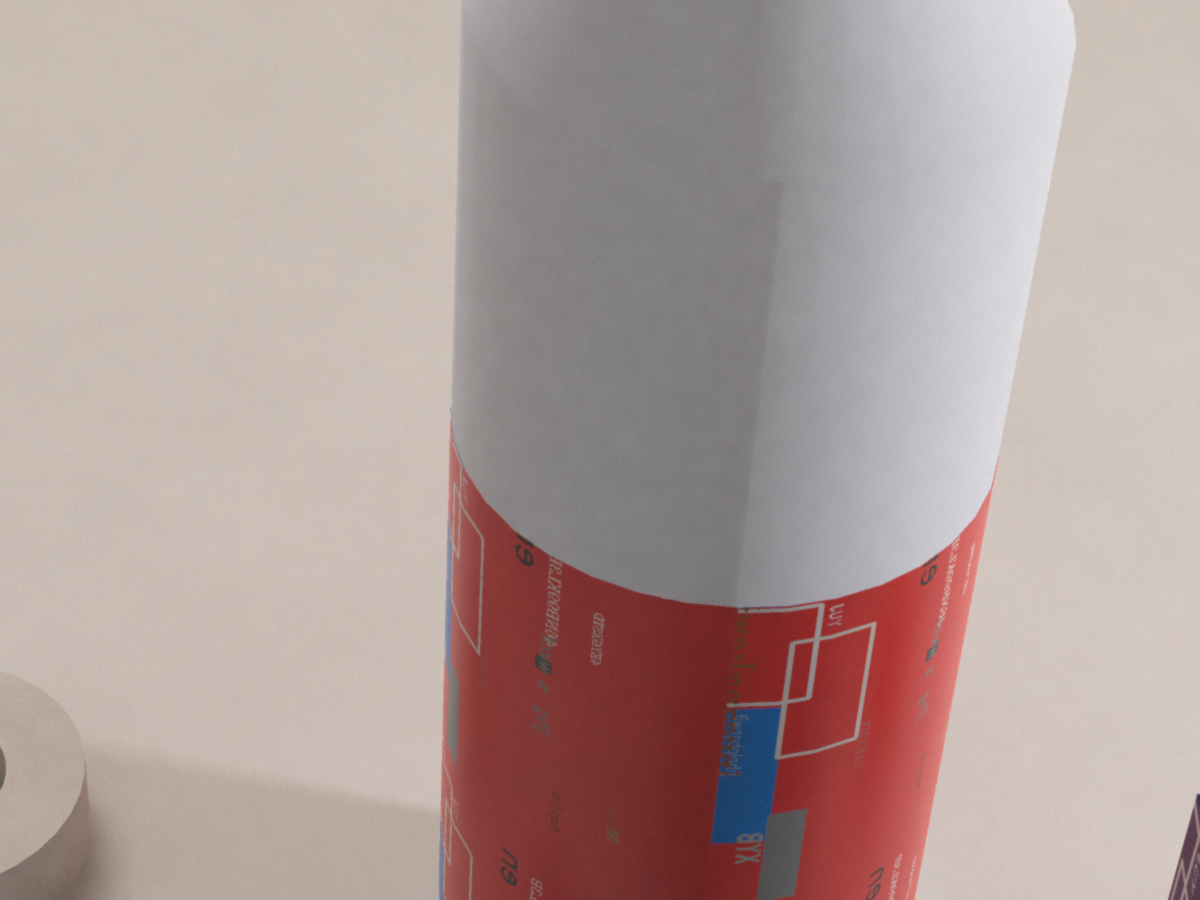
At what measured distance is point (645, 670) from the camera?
439 mm

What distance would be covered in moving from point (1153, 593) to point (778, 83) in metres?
0.318

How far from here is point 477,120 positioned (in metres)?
0.405

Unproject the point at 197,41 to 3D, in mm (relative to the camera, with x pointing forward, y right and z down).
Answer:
(819, -115, -117)

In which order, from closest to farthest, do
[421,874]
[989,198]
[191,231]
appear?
[989,198], [421,874], [191,231]

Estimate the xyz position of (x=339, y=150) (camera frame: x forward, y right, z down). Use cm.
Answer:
(78.1, -7.1, -8.2)

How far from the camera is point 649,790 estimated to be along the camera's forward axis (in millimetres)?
456

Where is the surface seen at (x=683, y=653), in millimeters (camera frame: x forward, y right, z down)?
(435, 13, 31)

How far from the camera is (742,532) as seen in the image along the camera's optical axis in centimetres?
41.8

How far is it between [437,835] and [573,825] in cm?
13.3

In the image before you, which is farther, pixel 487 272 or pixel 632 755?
pixel 632 755

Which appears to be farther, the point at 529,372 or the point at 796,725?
the point at 796,725

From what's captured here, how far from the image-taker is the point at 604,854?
46.8cm

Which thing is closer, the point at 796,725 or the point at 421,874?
the point at 796,725

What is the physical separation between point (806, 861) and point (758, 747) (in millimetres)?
32

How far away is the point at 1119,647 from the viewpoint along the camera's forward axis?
25.57 inches

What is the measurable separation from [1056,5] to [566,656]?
12.5 cm

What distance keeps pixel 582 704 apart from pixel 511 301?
0.072 metres

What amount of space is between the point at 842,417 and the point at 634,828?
0.091 meters

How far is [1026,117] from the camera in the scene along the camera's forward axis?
1.282 feet

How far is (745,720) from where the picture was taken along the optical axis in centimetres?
44.4

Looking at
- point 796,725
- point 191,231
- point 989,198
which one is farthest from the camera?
point 191,231

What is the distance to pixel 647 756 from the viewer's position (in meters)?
0.451
